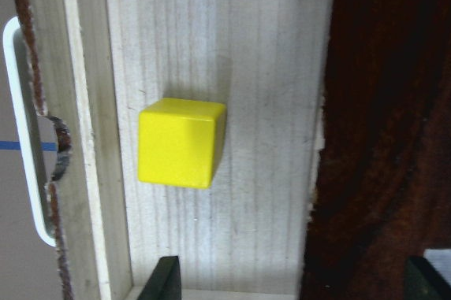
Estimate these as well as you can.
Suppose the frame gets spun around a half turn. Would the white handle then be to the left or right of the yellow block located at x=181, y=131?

right

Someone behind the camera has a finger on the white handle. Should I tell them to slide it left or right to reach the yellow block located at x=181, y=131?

right

